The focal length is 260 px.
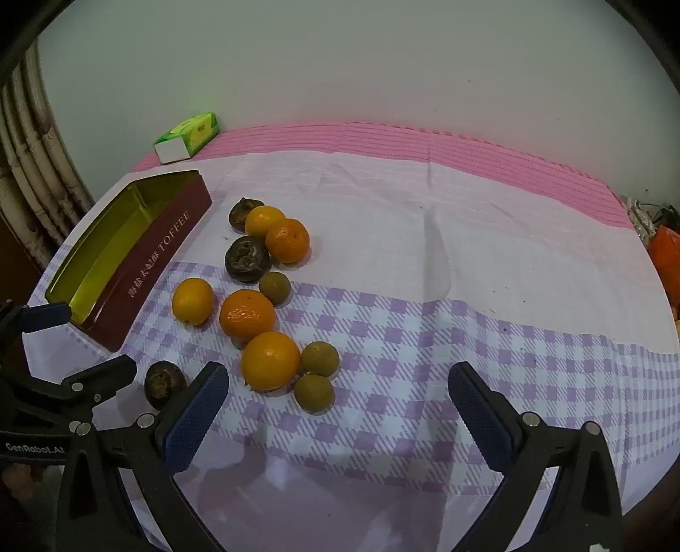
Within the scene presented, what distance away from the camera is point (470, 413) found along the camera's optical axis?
82 mm

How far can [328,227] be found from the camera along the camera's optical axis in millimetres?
254

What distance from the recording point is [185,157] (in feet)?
1.37

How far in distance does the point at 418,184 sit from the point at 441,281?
154mm

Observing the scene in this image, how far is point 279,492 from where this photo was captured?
0.12m

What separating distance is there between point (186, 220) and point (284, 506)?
0.968ft

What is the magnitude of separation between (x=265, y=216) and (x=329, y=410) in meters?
0.17

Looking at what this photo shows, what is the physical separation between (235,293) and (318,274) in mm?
74

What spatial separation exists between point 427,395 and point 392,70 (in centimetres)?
48.5

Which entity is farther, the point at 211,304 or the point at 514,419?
the point at 211,304

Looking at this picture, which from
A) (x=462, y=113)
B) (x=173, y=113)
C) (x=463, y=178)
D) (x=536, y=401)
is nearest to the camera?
(x=536, y=401)

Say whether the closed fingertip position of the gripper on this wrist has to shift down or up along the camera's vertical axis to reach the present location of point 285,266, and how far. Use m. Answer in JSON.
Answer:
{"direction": "up", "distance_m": 0.056}

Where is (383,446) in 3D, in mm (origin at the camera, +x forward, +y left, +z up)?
(138, -28, -98)

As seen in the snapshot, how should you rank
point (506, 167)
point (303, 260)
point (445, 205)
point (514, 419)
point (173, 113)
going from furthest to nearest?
point (173, 113) > point (506, 167) > point (445, 205) > point (303, 260) > point (514, 419)

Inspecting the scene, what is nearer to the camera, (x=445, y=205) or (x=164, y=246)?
(x=164, y=246)

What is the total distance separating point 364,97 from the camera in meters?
0.39

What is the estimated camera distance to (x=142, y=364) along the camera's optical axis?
0.17m

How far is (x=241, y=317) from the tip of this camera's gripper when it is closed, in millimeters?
75

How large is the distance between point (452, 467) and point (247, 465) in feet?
0.43

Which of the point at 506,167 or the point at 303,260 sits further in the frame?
the point at 506,167

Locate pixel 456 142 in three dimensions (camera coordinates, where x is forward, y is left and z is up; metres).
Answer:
(0.370, -0.206, 0.254)

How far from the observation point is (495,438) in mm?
62

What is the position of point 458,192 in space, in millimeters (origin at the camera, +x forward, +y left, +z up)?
(282, -148, 117)

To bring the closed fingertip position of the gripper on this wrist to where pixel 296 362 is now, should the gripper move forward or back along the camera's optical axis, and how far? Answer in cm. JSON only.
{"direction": "forward", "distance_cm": 2.6}

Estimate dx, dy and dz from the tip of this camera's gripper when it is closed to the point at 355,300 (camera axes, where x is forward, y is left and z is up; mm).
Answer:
(73, -13, 27)

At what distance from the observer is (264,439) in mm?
144

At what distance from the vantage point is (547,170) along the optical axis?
1.080 ft
